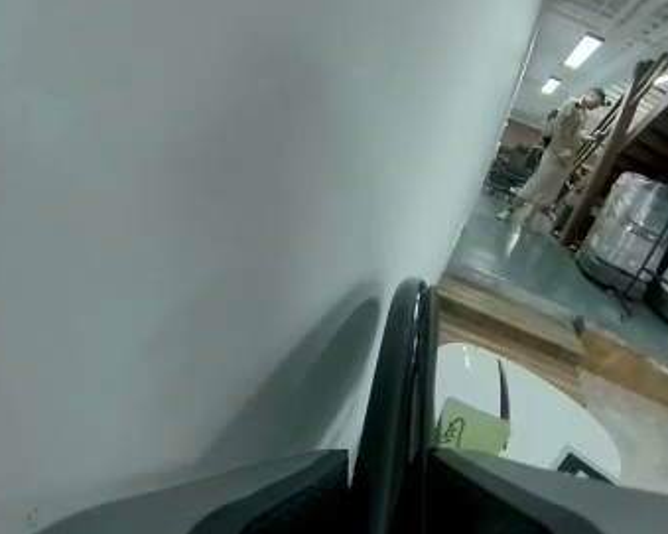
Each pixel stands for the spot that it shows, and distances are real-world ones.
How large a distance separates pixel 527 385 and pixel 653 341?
74.26 inches

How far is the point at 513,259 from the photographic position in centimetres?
218.0

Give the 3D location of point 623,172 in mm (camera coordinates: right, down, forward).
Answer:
(3088, -1166, 2305)

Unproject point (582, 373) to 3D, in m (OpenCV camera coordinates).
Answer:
(1.634, 0.684, 1.470)

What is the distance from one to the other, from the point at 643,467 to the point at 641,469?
0.030 m

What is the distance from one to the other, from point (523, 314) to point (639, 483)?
1205 mm

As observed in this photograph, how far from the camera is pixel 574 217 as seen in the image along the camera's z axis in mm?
2777

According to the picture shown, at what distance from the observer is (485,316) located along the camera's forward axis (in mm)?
1583

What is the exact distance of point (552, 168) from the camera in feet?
9.133

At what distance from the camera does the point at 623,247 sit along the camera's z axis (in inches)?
74.36

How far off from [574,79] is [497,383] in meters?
5.133

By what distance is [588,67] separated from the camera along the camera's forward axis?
9.409ft

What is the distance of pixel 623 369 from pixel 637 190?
1.653m

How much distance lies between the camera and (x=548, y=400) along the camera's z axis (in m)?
0.686

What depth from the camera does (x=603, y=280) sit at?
2.018 metres

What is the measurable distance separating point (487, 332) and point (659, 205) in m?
2.049

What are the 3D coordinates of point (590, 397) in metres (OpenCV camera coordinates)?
(1.546, 0.774, 1.291)

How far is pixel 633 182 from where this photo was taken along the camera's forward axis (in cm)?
185.4
